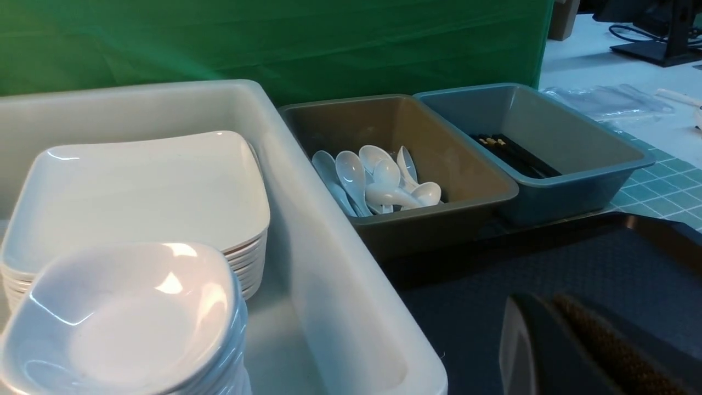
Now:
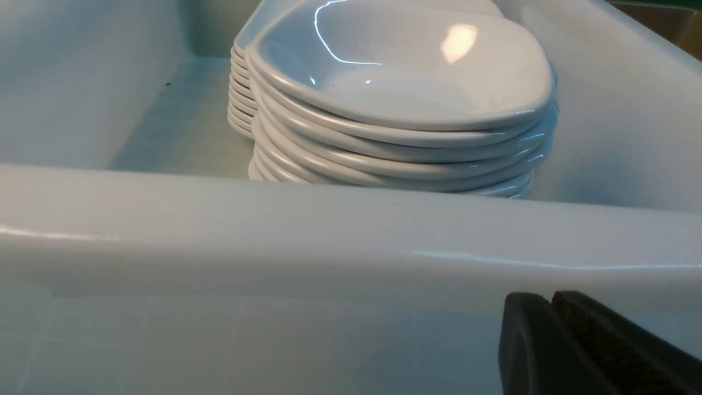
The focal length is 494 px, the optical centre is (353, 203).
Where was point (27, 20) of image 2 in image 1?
out of view
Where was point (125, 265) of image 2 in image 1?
out of view
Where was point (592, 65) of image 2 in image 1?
[306, 221]
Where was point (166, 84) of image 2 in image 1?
out of view
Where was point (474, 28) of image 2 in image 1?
[192, 260]
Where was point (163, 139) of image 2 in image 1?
out of view
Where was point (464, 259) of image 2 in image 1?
out of view
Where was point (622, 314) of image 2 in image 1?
out of view
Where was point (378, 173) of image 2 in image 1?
out of view
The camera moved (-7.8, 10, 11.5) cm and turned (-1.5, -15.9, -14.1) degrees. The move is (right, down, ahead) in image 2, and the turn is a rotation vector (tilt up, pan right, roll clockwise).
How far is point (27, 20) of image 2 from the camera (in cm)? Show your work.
Match in image 1: out of view, so can't triangulate
Depth ≈ 29.7 cm
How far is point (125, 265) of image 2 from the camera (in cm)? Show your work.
Match in image 1: out of view, so can't triangulate
Depth ≈ 12.6 cm
